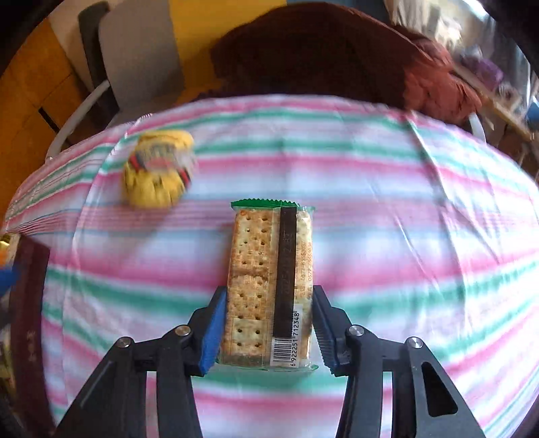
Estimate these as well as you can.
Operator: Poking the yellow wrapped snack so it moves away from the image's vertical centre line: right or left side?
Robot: Right
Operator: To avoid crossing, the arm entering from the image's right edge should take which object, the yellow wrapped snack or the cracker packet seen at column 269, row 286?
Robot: The cracker packet
